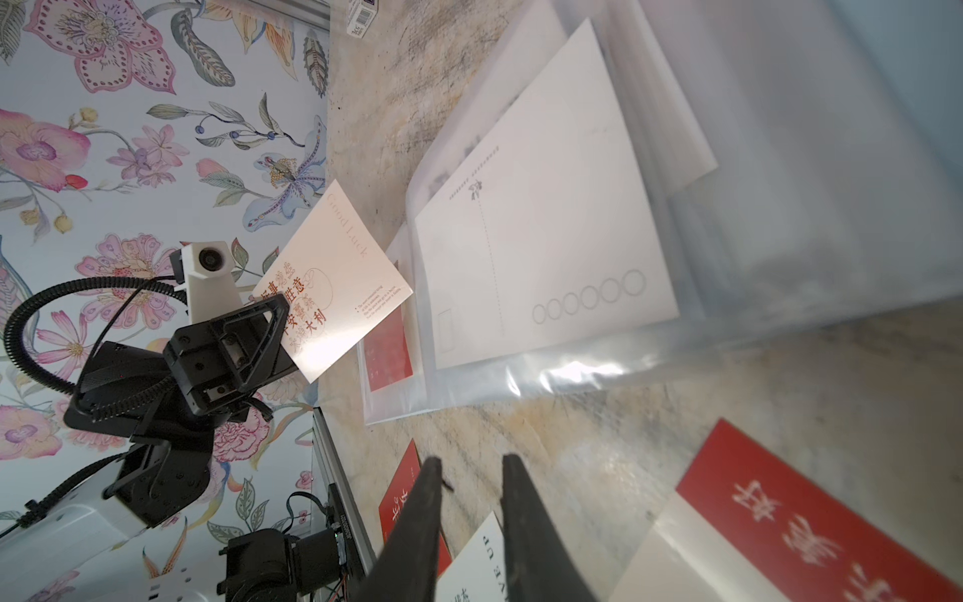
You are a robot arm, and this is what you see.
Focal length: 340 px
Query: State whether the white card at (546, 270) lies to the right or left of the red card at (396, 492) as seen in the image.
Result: right
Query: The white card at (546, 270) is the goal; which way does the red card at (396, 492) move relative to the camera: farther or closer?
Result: closer
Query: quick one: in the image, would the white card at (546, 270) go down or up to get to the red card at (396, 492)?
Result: down
